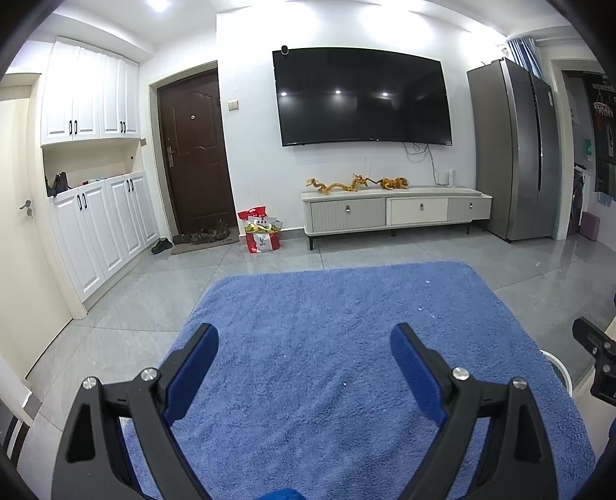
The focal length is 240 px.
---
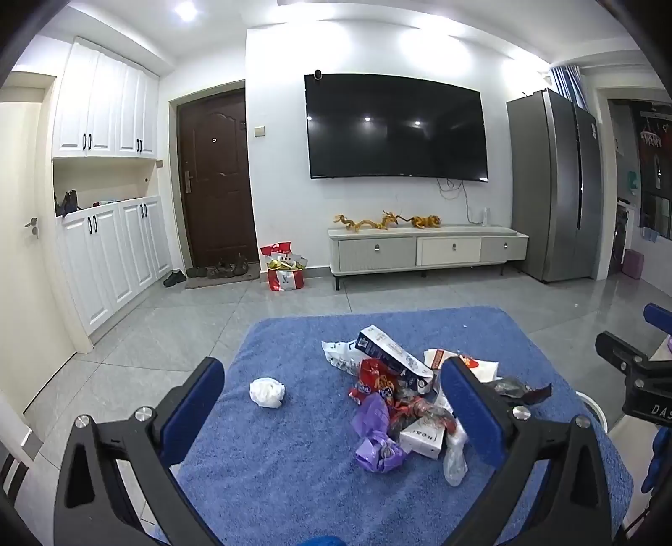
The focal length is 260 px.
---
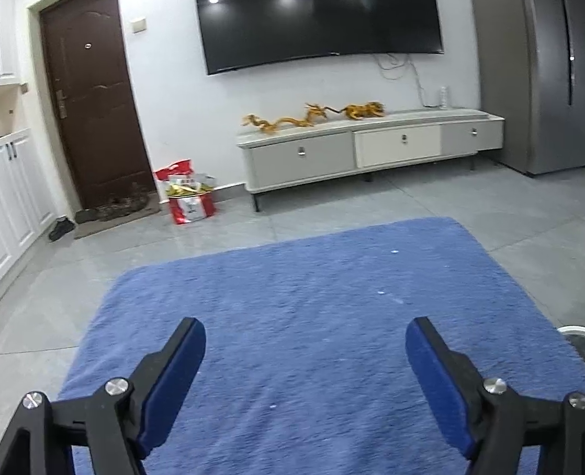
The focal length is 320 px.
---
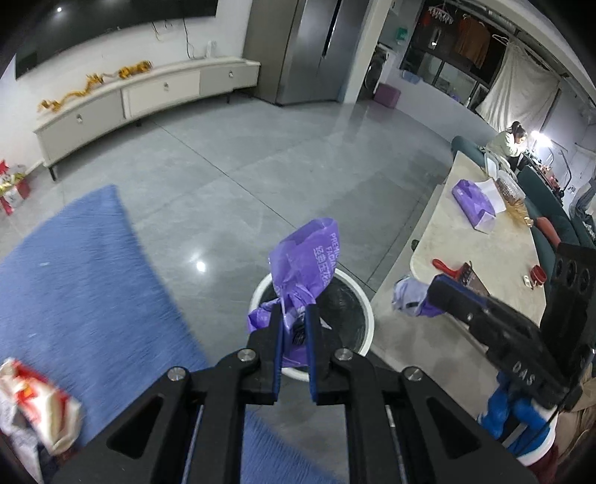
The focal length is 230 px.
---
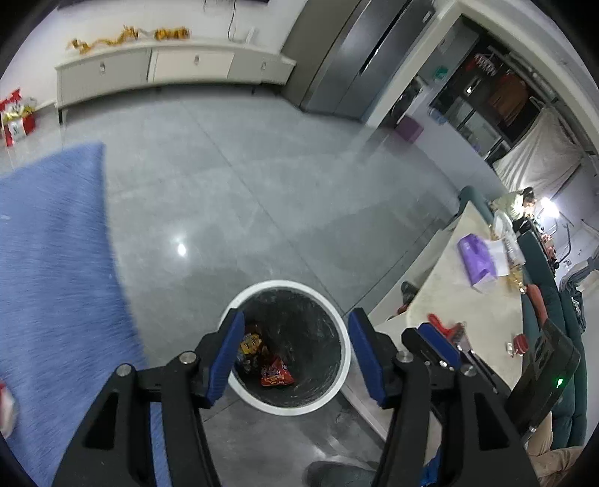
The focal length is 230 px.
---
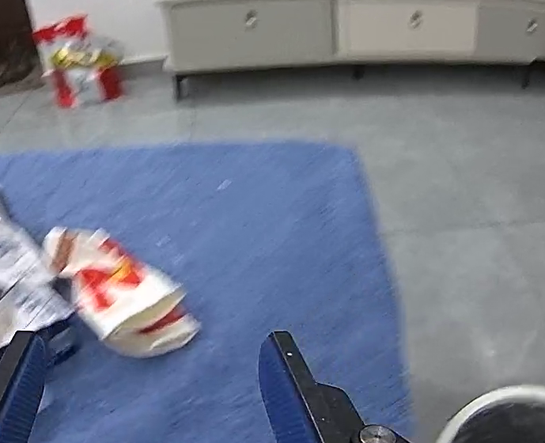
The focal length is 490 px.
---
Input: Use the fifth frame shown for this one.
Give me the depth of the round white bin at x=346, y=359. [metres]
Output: 0.39m
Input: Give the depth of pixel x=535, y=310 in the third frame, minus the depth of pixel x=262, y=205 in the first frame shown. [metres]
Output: -1.70m
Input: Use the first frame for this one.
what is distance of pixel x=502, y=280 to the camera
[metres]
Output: 1.11m
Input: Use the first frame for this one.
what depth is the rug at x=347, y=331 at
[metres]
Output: 0.35m
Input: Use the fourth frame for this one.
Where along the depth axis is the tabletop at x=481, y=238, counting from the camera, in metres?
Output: 0.46m
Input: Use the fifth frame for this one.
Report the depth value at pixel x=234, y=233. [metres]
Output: 0.76m
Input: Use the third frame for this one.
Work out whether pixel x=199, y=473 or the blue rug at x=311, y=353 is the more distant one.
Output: the blue rug at x=311, y=353
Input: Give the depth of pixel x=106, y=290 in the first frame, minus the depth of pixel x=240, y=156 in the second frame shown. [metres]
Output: -0.82m
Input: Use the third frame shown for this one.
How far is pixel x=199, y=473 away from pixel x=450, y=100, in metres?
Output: 2.47m
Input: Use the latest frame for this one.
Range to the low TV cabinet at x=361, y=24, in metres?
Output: 1.69m
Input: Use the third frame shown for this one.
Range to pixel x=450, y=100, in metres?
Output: 1.99m
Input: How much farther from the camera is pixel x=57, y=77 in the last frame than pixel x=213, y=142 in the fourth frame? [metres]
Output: 0.62m
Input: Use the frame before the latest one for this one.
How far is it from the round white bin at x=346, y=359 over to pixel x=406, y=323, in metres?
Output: 0.15m
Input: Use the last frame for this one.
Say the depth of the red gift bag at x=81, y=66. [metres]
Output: 1.74m
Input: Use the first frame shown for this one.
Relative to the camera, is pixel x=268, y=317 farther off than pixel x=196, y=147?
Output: no
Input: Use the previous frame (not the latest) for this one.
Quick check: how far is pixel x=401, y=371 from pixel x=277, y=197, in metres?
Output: 0.93m
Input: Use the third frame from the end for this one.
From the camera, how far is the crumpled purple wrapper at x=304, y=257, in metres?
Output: 0.14m
